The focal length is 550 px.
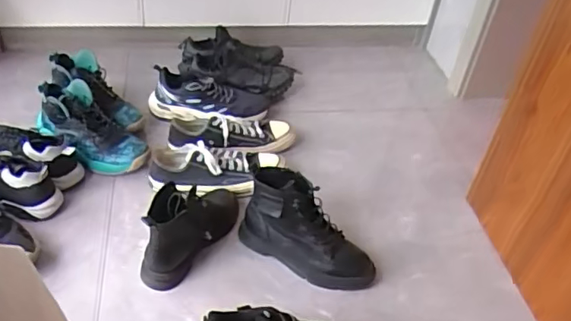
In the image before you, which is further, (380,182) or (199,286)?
(380,182)

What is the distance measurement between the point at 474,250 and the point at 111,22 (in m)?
1.129

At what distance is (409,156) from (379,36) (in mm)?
507

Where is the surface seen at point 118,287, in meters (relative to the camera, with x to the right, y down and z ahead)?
(-0.306, 0.234, 0.975)

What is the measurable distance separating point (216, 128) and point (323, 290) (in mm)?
443

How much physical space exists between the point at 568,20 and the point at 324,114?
24.42 inches

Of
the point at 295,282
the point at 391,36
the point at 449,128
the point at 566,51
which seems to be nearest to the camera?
the point at 566,51

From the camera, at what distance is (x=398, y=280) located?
3.464ft

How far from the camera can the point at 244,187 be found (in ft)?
3.818

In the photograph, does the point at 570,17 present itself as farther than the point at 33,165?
No

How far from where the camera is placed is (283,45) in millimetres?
1705

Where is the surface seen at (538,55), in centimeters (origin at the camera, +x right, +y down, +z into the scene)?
(43.6, -18.4, 103.5)

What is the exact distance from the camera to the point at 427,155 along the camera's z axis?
135.2 centimetres

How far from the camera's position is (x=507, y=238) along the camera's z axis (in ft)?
3.728

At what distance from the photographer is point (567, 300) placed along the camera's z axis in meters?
0.979

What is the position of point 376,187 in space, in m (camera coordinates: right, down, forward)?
(0.191, 0.059, 1.226)

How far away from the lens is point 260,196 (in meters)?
1.005

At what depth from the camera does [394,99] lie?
155.2 cm

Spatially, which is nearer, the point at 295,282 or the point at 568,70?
the point at 568,70

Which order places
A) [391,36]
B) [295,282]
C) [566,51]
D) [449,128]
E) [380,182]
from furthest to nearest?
1. [391,36]
2. [449,128]
3. [380,182]
4. [295,282]
5. [566,51]

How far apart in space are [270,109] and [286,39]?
339 mm

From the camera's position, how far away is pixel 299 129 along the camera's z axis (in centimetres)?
138.9

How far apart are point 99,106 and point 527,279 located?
957mm
